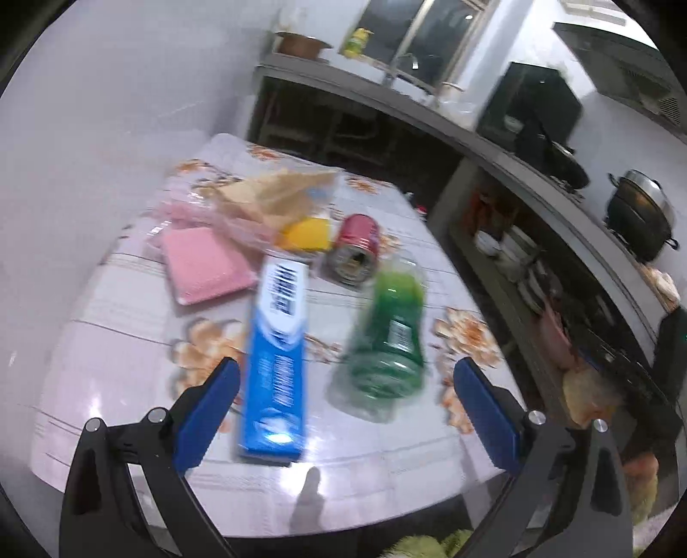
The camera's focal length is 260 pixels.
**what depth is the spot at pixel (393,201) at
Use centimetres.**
65.9 cm

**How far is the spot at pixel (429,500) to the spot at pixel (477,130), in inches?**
63.4 in

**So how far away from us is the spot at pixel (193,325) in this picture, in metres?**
0.216 m

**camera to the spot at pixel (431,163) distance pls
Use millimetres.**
1409 mm

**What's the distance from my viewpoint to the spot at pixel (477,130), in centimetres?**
115.7 cm

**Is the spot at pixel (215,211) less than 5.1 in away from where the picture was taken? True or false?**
false

